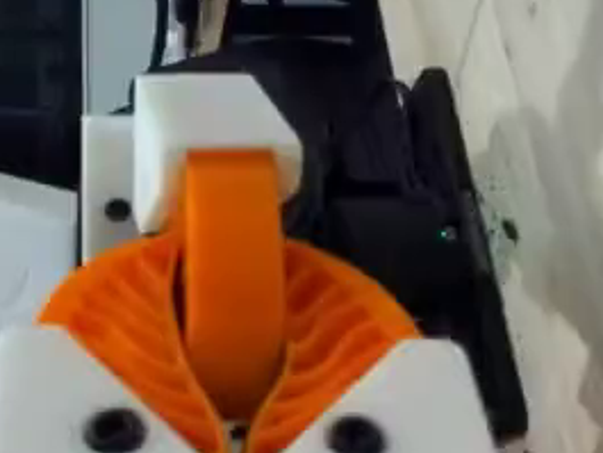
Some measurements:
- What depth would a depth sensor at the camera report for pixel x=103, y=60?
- 101.7 in
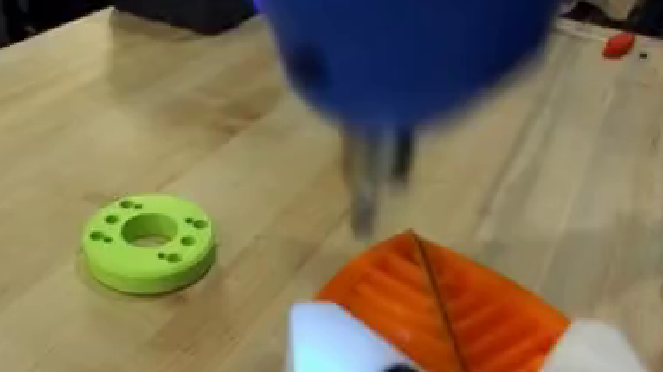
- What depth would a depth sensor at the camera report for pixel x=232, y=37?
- 30.6 in
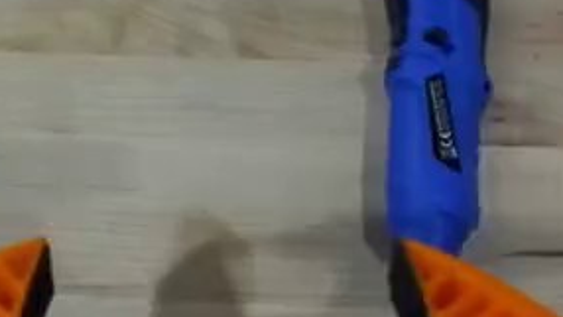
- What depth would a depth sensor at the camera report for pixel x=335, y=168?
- 16.1 in
